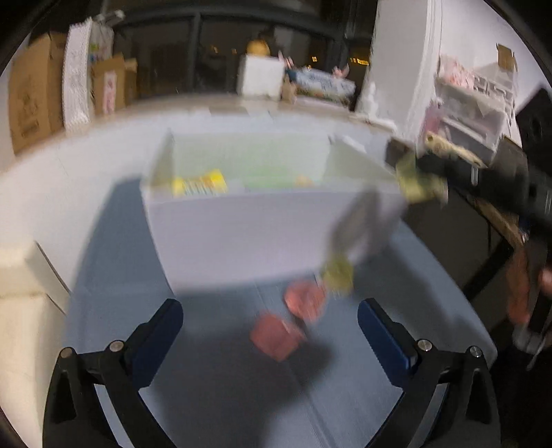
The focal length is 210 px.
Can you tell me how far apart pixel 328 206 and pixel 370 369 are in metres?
0.169

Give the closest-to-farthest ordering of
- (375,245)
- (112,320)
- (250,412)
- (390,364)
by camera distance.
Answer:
1. (390,364)
2. (250,412)
3. (112,320)
4. (375,245)

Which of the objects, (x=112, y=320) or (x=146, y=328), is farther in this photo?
(x=112, y=320)

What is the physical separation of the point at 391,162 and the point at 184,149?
73.3 centimetres

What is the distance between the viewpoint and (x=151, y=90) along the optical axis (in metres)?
0.660

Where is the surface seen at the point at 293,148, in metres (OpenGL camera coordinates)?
(0.037, 0.159, -0.348)

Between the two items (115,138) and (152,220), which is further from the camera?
(115,138)

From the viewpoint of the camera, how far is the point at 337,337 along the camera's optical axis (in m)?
0.195

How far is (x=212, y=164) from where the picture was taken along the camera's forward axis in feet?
1.059

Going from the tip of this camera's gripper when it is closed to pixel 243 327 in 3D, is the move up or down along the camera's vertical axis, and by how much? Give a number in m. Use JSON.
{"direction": "down", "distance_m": 0.052}

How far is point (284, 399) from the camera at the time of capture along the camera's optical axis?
14.4cm

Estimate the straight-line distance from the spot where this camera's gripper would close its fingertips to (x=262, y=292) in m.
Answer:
0.100

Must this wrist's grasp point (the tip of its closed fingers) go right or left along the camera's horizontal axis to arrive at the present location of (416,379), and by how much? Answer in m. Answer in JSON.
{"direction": "right", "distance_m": 0.049}

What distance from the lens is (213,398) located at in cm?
13.6

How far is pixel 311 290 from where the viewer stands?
0.208m

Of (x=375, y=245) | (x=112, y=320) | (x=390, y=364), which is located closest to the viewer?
(x=390, y=364)

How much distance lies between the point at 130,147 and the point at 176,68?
620 mm

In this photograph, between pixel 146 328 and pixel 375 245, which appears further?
pixel 375 245

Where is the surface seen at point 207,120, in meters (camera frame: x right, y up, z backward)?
(-0.143, 0.261, -0.401)

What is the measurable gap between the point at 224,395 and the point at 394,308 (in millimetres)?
219

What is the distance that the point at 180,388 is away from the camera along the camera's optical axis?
136mm

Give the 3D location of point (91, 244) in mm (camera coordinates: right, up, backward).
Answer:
(-272, -9, -233)

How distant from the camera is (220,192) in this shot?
0.143 metres

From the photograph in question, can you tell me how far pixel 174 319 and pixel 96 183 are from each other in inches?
19.59

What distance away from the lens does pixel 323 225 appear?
0.198 meters

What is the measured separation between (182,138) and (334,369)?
1.179 ft

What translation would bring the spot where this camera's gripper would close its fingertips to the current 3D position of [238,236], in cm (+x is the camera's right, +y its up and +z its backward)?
(-2.8, 3.6, -4.5)
